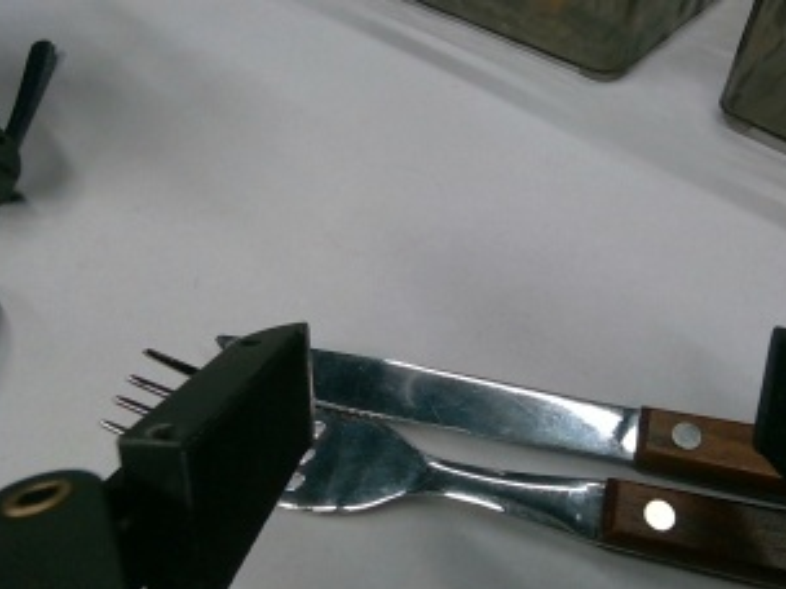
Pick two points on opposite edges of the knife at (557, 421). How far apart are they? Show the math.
True span ≈ 1.3 cm
Edges: (552, 448), (563, 395)
Span in pixels = √((563 − 552)² + (448 − 395)²) = 54 px
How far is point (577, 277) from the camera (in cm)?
15.5
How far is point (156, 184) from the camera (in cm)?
19.0
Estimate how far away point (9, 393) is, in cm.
14.5
